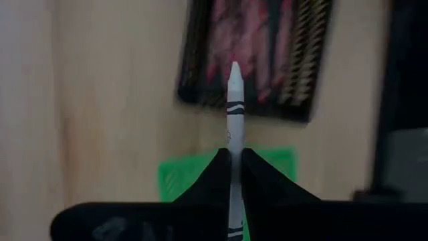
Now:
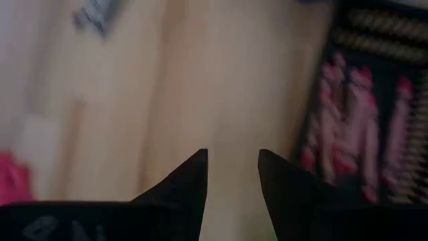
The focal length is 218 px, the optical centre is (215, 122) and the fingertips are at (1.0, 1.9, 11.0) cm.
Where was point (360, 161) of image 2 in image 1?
[255, 59]
